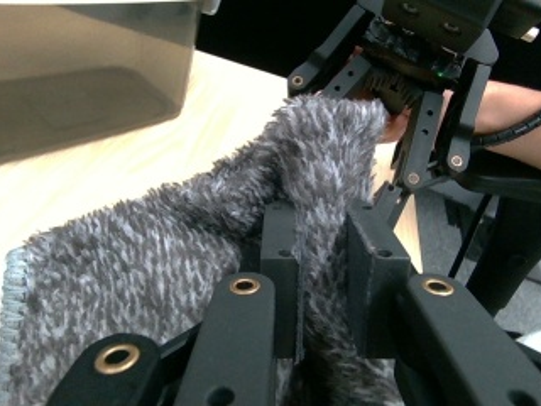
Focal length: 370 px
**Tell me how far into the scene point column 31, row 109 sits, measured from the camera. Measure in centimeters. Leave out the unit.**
27.1

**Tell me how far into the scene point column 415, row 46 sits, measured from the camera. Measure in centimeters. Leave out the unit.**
16.7

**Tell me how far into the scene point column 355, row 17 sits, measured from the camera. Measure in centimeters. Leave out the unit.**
17.9

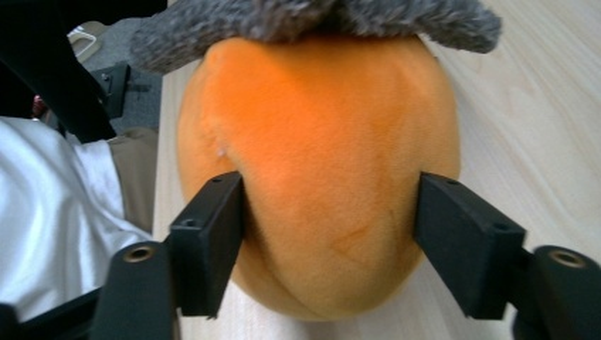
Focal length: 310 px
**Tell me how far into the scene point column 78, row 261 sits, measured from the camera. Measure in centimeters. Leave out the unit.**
23.3

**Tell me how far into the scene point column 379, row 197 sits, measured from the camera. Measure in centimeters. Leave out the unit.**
8.7

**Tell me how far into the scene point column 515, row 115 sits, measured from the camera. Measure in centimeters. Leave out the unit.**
19.9

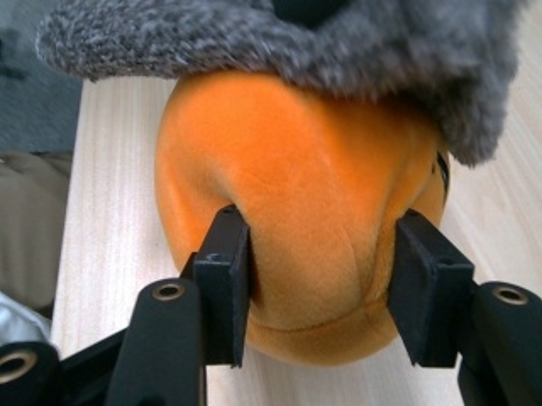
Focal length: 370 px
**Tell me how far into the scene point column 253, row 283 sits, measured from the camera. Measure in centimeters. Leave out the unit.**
9.0

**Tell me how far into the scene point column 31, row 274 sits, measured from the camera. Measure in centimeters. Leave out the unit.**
25.9

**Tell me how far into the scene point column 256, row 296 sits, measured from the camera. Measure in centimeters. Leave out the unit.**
9.0

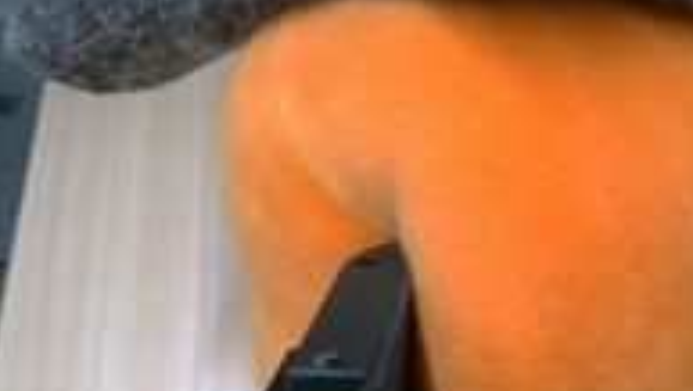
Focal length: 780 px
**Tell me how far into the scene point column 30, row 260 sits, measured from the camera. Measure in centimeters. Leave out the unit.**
24.6

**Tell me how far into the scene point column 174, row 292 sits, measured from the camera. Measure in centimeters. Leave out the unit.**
23.1

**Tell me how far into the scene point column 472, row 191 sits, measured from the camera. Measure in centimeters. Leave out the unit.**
8.6

